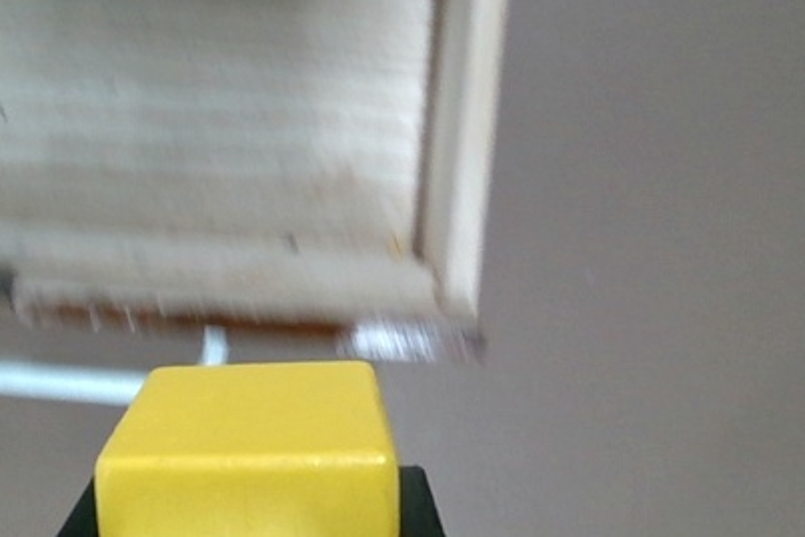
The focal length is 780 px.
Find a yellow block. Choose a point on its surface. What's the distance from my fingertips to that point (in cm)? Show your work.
Where the fingertips would meet: pixel (260, 503), depth: about 16.4 cm
Yellow block: pixel (247, 477), depth: about 12.7 cm
Forward = object depth - fingertip depth = 12.7 - 16.4 = -3.7 cm
Right of the fingertips: about 0.0 cm
Down from the fingertips: about -1.8 cm
Straight-line distance = sqrt(forward^2 + right^2 + down^2) = sqrt((-3.7)^2 + 0.0^2 + (-1.8)^2) = 4.1 cm
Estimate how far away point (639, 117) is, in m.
0.41
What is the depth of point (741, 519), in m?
0.42
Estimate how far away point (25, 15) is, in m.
0.28
